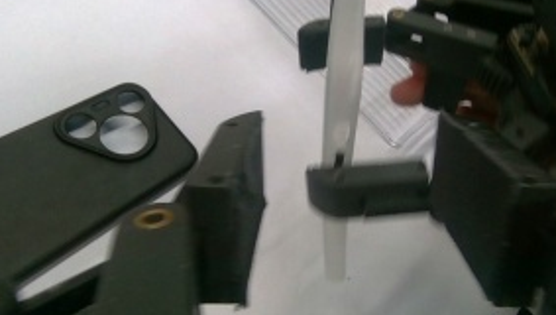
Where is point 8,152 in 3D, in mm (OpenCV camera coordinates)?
(-150, -3, 248)

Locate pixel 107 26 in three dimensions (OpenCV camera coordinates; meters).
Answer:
(-0.127, -0.098, 0.324)

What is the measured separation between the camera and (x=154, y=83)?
31.4cm

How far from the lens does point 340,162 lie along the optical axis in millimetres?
154

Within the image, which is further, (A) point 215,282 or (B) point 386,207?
(B) point 386,207

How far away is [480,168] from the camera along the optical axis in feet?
0.268

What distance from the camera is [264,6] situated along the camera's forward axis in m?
0.393

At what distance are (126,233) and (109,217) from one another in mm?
195

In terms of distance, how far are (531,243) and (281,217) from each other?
23.1 centimetres

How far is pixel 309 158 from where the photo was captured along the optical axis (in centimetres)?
32.9

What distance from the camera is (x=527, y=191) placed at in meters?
0.069

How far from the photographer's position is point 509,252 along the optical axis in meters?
0.073

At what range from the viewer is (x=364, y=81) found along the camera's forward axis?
1.276 ft

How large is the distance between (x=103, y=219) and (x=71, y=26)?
0.501 feet

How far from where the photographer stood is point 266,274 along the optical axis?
27.4cm

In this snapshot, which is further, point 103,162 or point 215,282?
point 103,162

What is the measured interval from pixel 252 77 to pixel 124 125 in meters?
0.109

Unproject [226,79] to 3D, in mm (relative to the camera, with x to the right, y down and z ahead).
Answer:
(-40, -61, 338)

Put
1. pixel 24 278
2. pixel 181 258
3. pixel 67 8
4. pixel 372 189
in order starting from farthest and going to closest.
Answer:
pixel 67 8 → pixel 24 278 → pixel 372 189 → pixel 181 258

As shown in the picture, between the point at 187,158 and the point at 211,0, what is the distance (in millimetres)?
165

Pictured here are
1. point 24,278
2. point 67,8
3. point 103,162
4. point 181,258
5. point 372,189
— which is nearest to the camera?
point 181,258

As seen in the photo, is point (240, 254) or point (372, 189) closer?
point (240, 254)

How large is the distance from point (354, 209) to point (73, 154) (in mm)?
187
